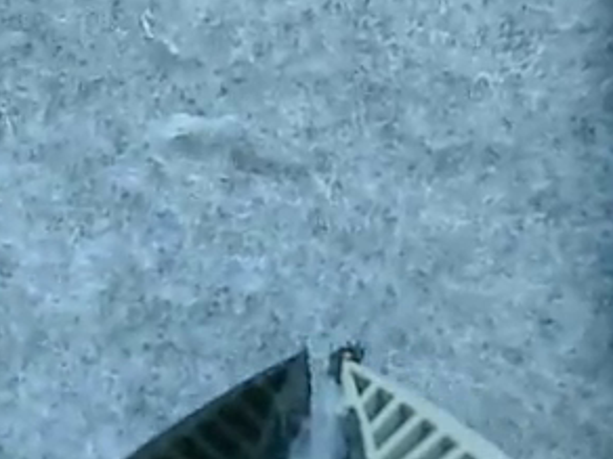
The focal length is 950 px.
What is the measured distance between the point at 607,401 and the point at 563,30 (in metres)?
0.06

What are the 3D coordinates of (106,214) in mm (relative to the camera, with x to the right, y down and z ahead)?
(-34, -2, 161)

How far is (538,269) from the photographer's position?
0.14 m

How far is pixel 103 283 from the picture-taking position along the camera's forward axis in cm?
15.9

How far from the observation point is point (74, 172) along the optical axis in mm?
163

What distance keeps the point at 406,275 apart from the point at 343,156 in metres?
0.02

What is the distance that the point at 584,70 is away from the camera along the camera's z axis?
0.14 metres

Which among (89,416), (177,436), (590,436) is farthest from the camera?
(89,416)

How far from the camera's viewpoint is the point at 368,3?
153 mm

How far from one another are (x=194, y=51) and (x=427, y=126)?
42 mm

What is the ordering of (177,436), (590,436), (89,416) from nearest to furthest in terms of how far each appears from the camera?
(177,436) → (590,436) → (89,416)

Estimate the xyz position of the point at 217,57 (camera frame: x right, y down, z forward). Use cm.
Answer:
(-1.5, -2.9, 15.9)

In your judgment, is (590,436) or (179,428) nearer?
(179,428)

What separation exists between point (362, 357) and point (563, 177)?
41mm

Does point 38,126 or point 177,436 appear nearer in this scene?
point 177,436

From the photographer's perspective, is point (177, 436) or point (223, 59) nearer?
point (177, 436)

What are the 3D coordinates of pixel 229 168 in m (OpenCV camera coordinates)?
(-0.013, -0.010, 0.155)

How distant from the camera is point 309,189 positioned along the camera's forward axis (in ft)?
0.50

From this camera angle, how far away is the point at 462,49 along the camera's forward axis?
0.484ft

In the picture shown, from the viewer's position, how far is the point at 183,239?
156mm

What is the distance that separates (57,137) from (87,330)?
0.112 ft

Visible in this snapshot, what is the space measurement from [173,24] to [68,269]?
0.148 ft

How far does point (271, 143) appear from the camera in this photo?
0.15 m
